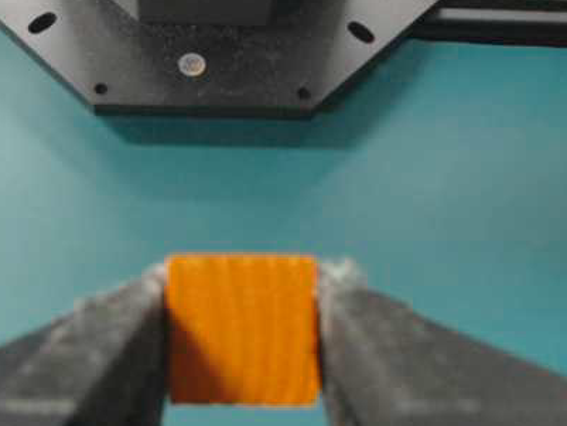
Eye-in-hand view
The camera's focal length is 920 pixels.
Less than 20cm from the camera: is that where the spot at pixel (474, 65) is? No
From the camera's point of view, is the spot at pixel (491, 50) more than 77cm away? No
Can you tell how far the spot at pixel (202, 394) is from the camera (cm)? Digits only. 14.1
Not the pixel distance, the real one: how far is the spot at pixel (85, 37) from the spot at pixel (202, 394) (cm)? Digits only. 21.6
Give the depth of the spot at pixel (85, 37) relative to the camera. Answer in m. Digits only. 0.329
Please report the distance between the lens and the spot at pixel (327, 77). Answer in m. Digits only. 0.333
